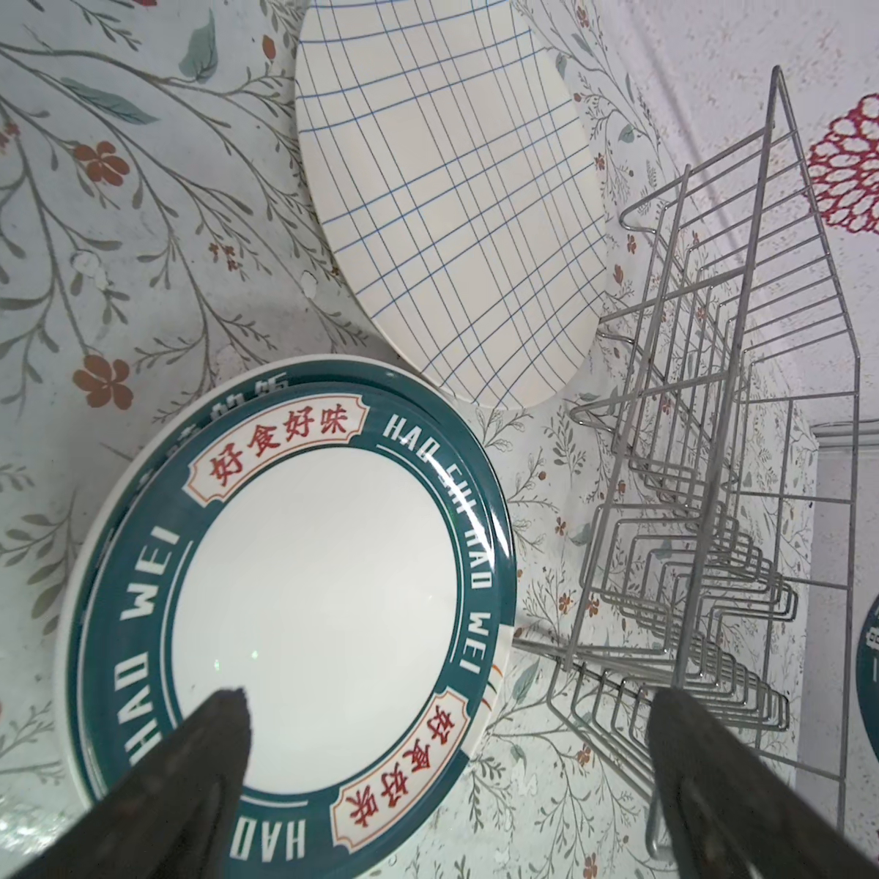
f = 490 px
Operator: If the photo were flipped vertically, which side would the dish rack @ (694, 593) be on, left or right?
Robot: right
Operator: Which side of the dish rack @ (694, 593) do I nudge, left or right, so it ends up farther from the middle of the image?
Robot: left
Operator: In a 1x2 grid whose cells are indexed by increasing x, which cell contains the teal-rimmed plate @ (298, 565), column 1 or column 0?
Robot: column 0
